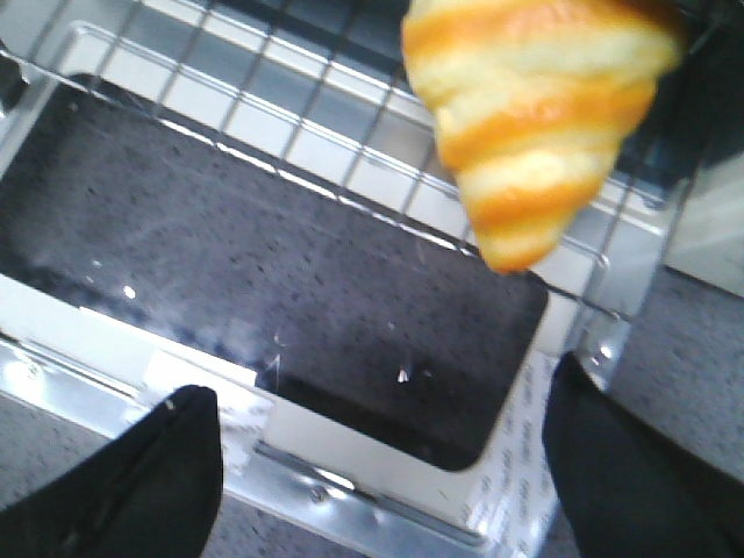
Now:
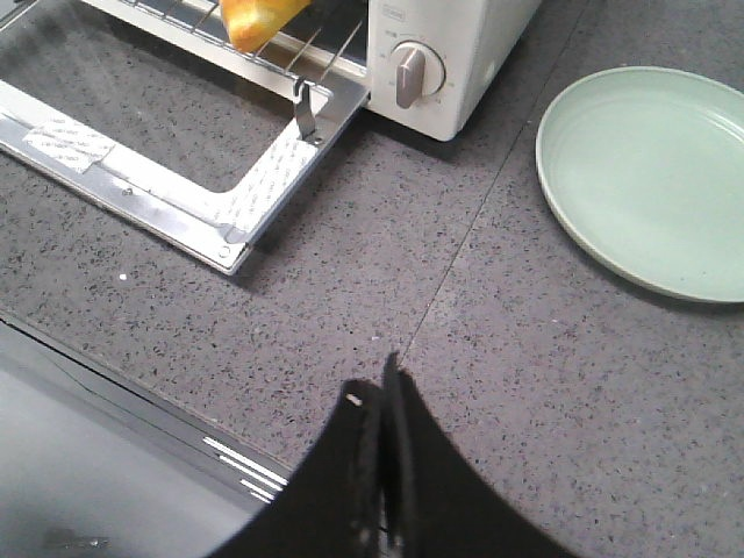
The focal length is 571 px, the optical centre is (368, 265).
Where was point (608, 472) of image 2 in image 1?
out of view
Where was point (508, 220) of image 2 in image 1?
out of view
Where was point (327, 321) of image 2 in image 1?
out of view
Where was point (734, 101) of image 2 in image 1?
out of view
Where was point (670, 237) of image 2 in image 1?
out of view
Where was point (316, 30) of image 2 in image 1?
hidden
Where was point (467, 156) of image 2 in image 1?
out of view
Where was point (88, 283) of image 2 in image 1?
out of view
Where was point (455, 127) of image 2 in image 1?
out of view
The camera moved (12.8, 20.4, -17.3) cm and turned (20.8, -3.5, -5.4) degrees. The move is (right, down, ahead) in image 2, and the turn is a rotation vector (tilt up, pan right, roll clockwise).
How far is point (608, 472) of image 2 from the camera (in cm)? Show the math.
In image 1: out of view, so can't triangulate
Depth ≈ 31.4 cm
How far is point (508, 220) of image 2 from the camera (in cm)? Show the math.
In image 1: out of view, so can't triangulate
Depth ≈ 39.4 cm
